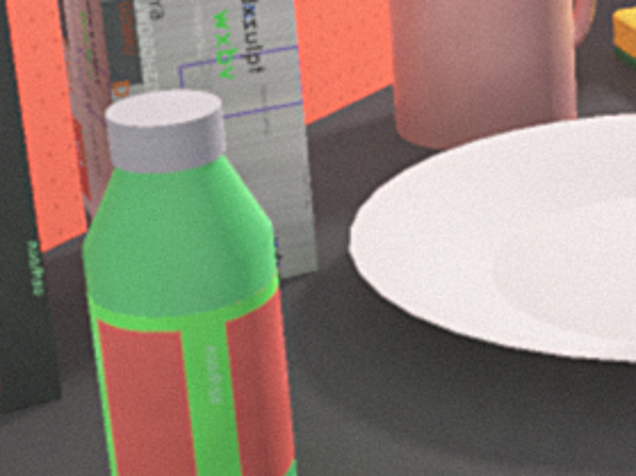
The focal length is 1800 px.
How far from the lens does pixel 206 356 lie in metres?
0.487

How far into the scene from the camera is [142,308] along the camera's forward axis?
0.482 metres

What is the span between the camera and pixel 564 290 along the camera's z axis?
639 mm

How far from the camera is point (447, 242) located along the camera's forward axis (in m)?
0.675
